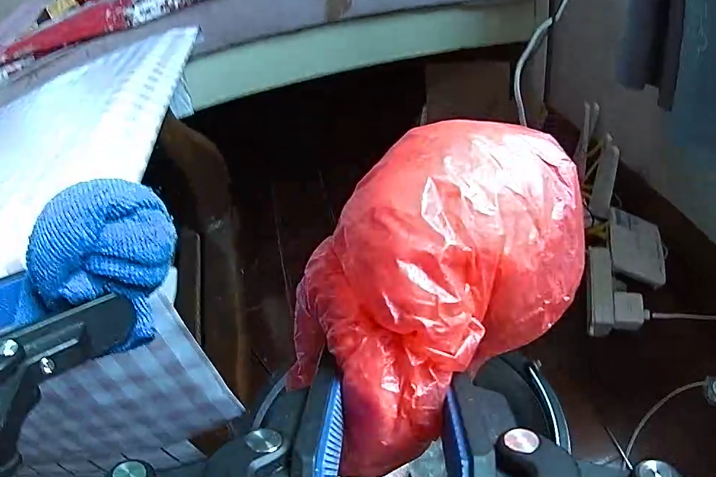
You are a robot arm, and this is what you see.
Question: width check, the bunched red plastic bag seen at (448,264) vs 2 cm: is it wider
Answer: yes

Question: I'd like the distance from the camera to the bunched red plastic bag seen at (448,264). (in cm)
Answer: It's 9.5 cm away.

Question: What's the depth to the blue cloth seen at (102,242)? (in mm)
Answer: Maybe 114 mm.

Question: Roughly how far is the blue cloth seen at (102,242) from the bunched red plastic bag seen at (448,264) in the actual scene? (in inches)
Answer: roughly 3.9 in

